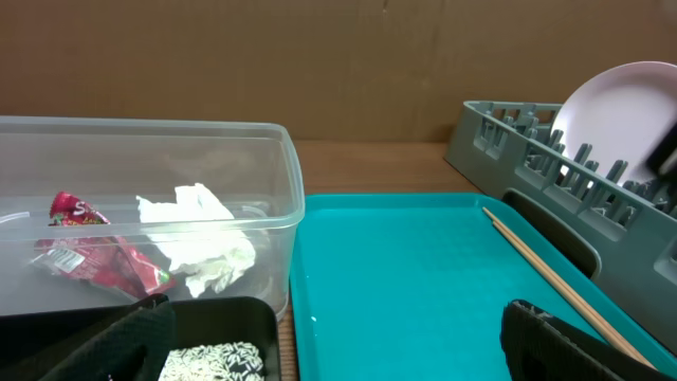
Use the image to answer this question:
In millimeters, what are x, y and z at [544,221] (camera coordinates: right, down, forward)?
(255, 37, 426)

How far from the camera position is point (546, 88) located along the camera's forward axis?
2.197 feet

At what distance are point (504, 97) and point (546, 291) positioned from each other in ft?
1.432

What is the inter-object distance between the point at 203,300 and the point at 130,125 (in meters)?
0.209

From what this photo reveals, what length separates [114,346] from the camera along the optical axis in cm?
7.1

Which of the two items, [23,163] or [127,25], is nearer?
[23,163]

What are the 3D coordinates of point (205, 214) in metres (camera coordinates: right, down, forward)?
(-0.138, 0.023, 0.352)

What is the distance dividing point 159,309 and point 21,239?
175 mm

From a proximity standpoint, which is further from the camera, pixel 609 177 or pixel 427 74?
pixel 427 74

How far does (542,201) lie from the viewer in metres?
0.435

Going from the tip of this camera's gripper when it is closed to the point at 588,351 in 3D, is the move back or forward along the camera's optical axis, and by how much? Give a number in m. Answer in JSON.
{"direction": "back", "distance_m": 0.030}

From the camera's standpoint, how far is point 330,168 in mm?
539

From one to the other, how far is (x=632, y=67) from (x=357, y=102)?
403 mm

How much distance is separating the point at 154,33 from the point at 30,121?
238 mm

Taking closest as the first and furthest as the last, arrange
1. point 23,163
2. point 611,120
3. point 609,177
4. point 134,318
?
point 134,318, point 23,163, point 609,177, point 611,120

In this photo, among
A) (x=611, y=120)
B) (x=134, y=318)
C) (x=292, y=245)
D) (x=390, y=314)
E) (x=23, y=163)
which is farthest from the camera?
(x=611, y=120)

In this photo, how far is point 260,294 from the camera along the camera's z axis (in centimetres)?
26.8

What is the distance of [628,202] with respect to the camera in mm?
342

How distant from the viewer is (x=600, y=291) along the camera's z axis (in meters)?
0.337

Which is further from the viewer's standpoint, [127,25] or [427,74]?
[427,74]

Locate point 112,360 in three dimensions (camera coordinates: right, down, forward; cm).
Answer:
(-4.7, 3.5, 7.0)

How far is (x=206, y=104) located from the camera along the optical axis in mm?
561

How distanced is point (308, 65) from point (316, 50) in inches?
1.05

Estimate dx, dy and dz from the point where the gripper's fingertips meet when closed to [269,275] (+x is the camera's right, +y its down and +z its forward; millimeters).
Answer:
(-52, 29, 164)

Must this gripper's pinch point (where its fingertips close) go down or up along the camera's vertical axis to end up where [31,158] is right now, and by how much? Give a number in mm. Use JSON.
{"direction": "up", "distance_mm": 67}

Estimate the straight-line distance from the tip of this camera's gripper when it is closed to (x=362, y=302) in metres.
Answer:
0.227

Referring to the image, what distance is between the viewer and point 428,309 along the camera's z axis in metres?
0.312
